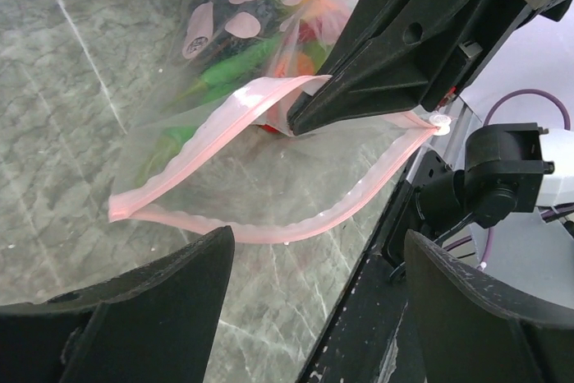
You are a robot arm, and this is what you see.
the bag near (241, 177) approach-axis distance ahead of gripper: 5 inches
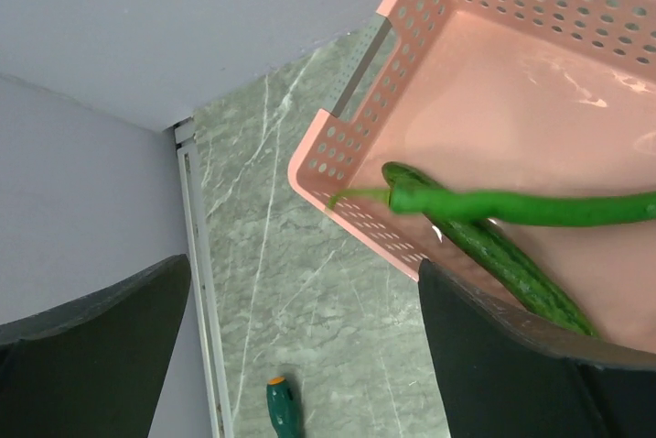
the green cucumber near (476, 236) approach-axis distance ahead of gripper: 4 inches
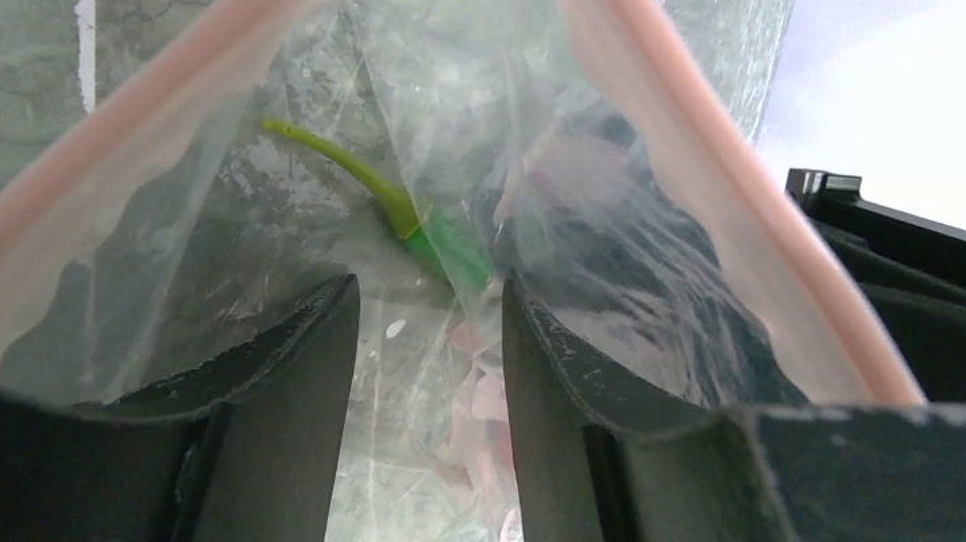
the long green plastic pepper near (432, 237) approach-axis distance ahead of gripper: 1 inch
